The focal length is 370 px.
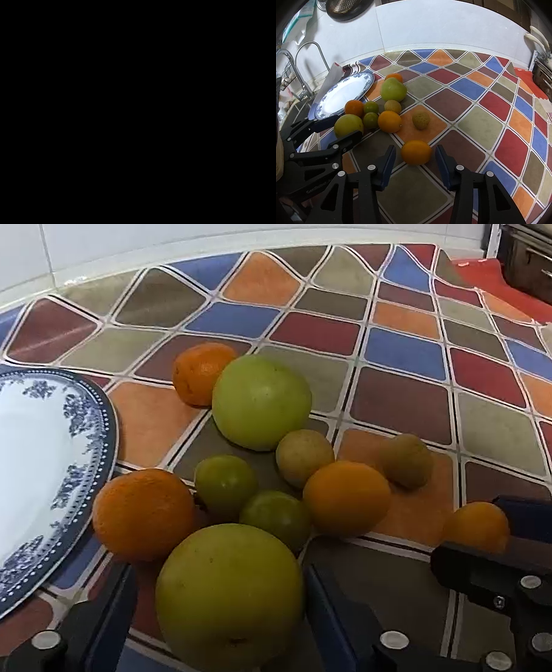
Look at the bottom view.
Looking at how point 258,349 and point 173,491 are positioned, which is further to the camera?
point 258,349

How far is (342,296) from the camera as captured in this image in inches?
14.85

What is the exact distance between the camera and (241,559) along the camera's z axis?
102 mm

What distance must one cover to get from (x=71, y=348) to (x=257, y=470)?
216 millimetres

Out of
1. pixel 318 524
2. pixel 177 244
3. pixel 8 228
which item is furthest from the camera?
pixel 177 244

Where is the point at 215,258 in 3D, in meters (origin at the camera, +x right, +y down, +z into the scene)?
(-0.054, -0.191, 0.338)

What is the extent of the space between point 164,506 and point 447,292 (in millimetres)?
477

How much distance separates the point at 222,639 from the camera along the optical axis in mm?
93

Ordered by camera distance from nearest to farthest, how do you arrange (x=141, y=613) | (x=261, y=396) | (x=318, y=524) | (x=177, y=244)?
(x=141, y=613) < (x=318, y=524) < (x=261, y=396) < (x=177, y=244)

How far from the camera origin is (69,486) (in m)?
0.159

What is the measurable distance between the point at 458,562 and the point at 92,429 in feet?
0.621

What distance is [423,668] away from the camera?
0.217 ft

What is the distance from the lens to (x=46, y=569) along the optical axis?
12.2cm

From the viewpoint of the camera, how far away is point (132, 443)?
19.8 cm

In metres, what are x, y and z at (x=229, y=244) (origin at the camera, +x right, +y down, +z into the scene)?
(-0.043, -0.220, 0.357)

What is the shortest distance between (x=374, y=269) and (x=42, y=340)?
0.390 metres

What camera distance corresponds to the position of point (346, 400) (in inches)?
9.28

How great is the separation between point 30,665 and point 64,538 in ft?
0.292

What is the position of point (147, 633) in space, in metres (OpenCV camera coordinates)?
(-0.047, 0.070, 0.123)

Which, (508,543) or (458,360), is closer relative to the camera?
(508,543)

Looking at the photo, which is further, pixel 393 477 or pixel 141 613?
pixel 393 477

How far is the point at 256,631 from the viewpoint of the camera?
0.095 metres
